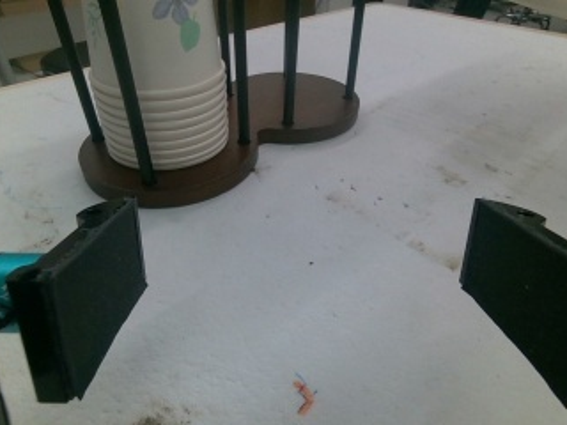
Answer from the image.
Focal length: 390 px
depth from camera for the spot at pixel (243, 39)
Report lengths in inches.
Roughly 7.8 in.
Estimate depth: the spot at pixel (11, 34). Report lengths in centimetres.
Roughly 135.4 cm.
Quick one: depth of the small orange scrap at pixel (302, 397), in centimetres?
Roughly 12.6 cm.
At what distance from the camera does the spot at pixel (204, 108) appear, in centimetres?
Roughly 19.7 cm.
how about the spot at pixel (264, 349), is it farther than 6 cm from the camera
Yep.
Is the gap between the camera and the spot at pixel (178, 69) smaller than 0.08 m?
Nope.
